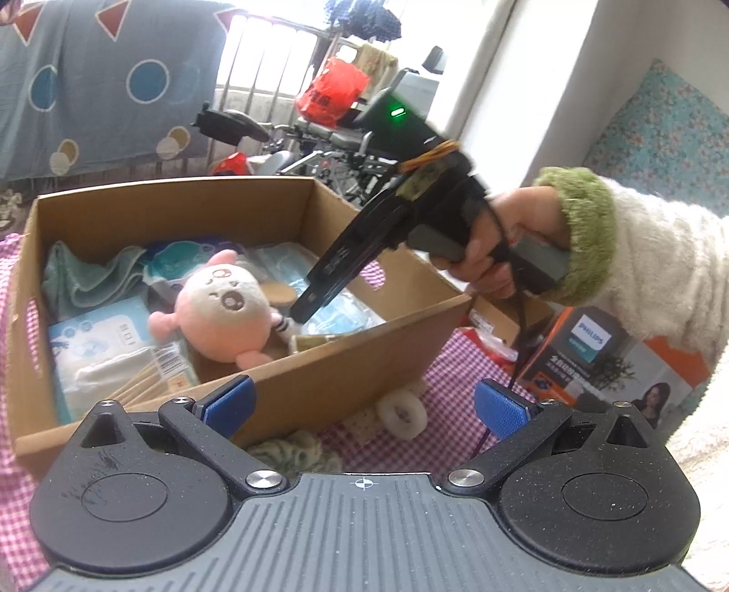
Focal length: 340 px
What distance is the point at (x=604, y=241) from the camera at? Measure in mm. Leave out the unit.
197

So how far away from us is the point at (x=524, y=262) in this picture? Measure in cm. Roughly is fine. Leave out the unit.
22

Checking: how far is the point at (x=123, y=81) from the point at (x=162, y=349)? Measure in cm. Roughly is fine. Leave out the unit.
151

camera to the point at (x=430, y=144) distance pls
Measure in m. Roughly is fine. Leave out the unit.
0.19

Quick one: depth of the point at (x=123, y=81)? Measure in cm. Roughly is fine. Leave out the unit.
97

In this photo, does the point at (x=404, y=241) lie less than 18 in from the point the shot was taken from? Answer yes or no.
Yes.

